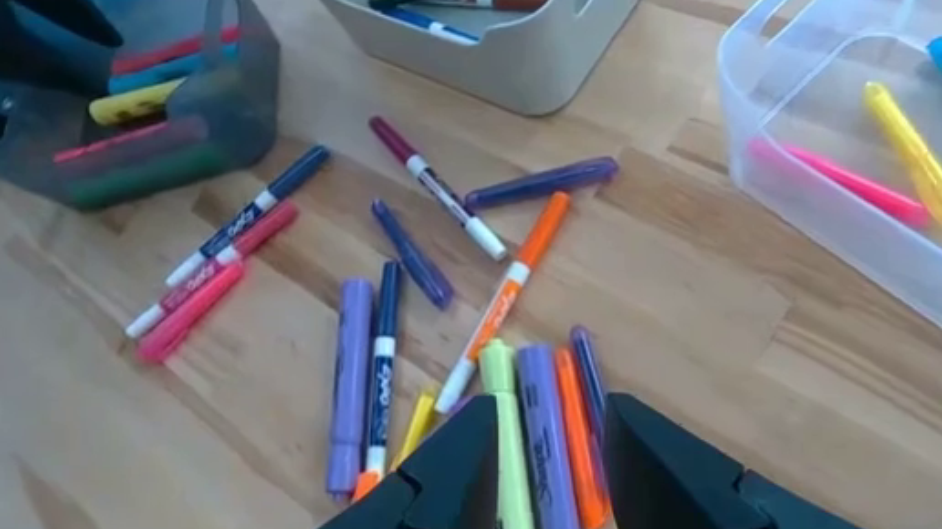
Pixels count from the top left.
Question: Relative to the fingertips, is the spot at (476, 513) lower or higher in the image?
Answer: The spot at (476, 513) is lower in the image.

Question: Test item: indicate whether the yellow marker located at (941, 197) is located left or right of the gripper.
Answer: Right, as far as I can tell.

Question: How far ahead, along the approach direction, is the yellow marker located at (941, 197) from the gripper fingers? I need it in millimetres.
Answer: 179 millimetres forward.

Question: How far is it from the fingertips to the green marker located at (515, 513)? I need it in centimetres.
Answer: The green marker located at (515, 513) is 17.6 centimetres away.

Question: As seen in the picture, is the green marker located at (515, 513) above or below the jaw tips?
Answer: In the picture, the green marker located at (515, 513) is below the jaw tips.

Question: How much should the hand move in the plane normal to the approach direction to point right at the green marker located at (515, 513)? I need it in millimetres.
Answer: Aligning the claw with the green marker located at (515, 513) in the gripper's frame takes 4 millimetres left and 123 millimetres down.

